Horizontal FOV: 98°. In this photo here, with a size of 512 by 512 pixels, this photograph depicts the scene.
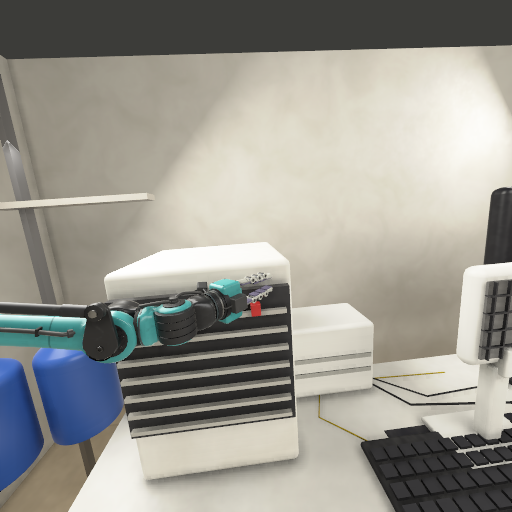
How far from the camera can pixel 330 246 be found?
1988 millimetres

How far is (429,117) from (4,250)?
10.925 ft

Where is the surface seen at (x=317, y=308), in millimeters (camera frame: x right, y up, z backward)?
(322, -275, -1158)

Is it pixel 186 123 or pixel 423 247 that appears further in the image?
pixel 423 247

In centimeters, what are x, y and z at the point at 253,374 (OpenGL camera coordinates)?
(-0.7, -35.2, -65.7)

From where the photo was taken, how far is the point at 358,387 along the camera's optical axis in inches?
40.31

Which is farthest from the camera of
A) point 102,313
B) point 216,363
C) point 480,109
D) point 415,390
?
point 480,109

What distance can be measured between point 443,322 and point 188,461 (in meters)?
2.569

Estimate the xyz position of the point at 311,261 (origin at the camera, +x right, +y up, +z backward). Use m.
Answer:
(0.501, -0.050, -1.998)

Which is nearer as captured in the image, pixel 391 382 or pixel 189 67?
pixel 391 382

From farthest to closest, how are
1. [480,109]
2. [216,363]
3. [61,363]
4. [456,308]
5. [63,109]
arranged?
[456,308] → [480,109] → [63,109] → [61,363] → [216,363]

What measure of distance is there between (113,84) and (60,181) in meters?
0.841

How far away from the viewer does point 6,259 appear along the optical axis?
57.26 inches

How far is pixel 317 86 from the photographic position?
5.761ft

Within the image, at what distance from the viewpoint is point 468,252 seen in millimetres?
2103

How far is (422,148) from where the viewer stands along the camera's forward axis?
6.243ft

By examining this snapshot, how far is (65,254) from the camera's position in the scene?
1.825 m

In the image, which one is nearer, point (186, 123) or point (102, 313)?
point (102, 313)

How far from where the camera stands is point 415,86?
1.813m

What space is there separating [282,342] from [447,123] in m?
2.417

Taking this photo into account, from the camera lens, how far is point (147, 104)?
1.686 metres

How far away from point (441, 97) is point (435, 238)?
1183 mm

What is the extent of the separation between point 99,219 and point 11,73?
3.739 feet
